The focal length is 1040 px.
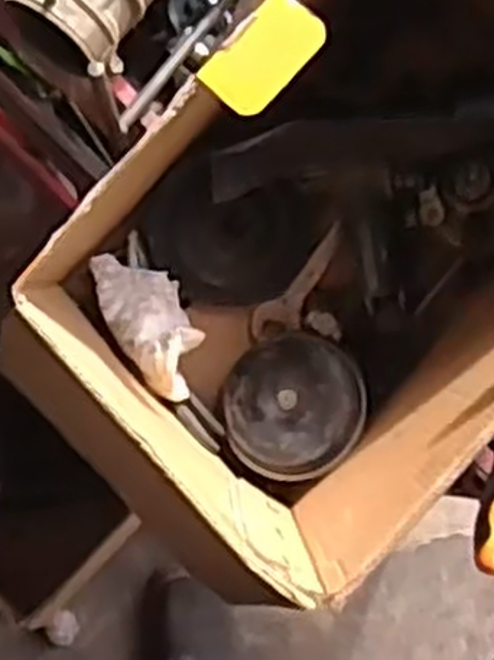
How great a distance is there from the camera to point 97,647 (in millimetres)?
1349

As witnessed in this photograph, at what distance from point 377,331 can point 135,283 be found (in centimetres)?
14.2

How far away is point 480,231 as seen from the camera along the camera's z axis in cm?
59.3

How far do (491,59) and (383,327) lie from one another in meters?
0.177

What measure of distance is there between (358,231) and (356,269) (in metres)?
0.026

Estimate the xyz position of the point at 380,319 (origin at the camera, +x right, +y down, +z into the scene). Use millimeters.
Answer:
(76, -7, 609)

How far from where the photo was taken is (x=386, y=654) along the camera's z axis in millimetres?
1398

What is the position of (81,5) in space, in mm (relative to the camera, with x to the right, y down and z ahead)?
(-94, -186, 574)

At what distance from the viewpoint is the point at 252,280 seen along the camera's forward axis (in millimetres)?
617

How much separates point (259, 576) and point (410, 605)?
3.382 feet

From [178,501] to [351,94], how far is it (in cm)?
29.6

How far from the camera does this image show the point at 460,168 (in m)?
0.587

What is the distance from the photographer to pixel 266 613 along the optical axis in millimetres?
1405

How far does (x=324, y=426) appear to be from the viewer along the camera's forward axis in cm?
57.6

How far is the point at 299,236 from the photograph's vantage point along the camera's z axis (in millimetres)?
617

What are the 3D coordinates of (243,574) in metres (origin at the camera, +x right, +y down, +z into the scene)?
(-0.002, 0.097, 0.437)

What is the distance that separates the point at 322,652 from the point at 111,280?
92.6cm

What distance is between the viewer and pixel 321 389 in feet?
1.904
